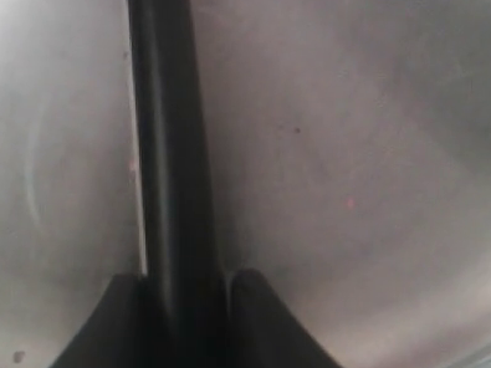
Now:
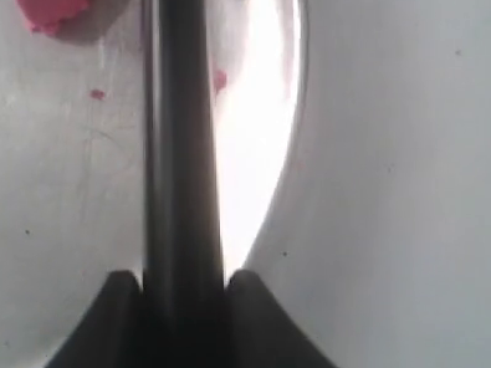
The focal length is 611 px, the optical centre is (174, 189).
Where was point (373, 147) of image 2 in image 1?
out of view
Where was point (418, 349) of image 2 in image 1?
out of view
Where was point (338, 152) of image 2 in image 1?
out of view
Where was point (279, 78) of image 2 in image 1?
out of view
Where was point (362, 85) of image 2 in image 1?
out of view
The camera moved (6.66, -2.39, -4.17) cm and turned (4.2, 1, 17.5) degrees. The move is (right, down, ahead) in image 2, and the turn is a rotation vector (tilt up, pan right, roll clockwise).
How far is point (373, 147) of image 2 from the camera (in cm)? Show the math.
Same point in image 1: out of view, so can't triangulate
Estimated depth ≈ 19.5 cm
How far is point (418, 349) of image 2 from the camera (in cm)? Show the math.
Same point in image 1: out of view, so can't triangulate
Estimated depth ≈ 18.9 cm
